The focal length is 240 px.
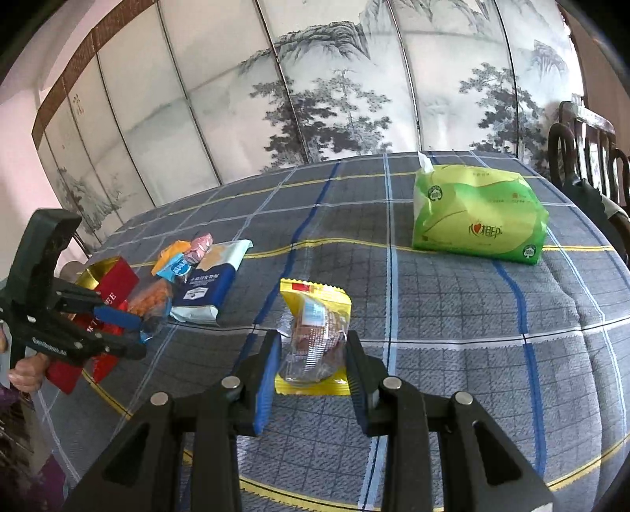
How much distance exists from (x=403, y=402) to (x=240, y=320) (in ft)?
0.531

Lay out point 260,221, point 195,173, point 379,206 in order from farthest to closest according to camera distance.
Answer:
point 195,173 > point 260,221 > point 379,206

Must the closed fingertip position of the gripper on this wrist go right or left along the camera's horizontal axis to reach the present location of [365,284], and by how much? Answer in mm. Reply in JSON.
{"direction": "right", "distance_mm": 43}

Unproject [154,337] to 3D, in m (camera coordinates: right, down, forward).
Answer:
(-0.165, 0.068, 0.211)

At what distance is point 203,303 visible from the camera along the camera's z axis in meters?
0.208

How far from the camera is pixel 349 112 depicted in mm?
794

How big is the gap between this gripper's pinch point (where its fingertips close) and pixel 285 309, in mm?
70

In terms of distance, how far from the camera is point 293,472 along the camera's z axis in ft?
0.324

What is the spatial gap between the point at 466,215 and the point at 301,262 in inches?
6.30

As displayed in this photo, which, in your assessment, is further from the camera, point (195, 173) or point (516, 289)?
point (195, 173)

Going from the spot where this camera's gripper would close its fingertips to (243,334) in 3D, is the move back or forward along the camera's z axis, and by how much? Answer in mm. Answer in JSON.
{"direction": "forward", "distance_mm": 57}

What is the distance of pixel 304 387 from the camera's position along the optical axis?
0.343ft

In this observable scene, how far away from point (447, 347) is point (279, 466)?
0.124 meters

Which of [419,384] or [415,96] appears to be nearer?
[419,384]

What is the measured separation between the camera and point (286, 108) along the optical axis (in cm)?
80.6

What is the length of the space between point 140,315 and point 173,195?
1.230 m

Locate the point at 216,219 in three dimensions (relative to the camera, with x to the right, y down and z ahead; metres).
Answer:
(-0.170, -0.097, 0.408)

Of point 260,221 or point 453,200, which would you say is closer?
point 453,200

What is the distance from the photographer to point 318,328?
0.109 metres

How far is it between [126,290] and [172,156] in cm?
107.0

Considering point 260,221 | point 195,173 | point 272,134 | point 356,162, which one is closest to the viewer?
point 260,221

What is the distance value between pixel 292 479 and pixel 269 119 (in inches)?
42.54

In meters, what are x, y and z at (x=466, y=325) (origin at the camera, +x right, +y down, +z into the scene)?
(0.107, 0.036, 0.138)

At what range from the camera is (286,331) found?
0.583 ft

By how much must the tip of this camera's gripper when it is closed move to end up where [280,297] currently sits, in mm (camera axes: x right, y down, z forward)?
(-26, -15, 78)

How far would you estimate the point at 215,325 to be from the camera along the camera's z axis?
20.3cm

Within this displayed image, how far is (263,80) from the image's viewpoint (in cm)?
73.0
